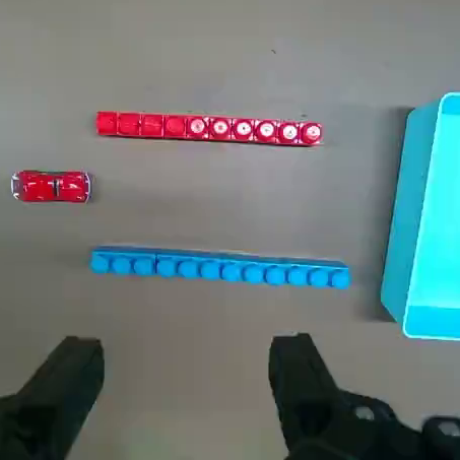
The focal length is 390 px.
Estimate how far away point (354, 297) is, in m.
0.618
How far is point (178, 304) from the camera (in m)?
0.622
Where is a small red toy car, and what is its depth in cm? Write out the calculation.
Position in the image: (51, 187)
Edge pixels: (11, 186), (91, 186)
Apparent size = 91 - 11 = 80 px
Physical size ≈ 12.1 cm
Distance from the camera = focal length × physical size / apparent size = 390 × 12.1 / 80 = 59.0 cm
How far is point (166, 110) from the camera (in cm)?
57.3
